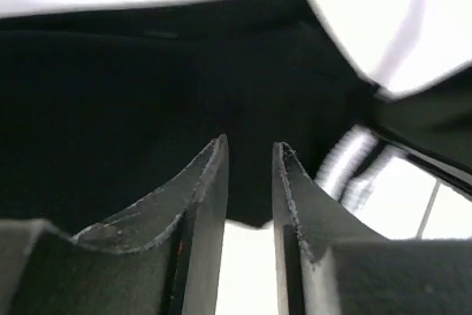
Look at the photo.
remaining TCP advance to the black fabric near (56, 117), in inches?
0.6in.

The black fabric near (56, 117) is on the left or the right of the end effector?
Left.

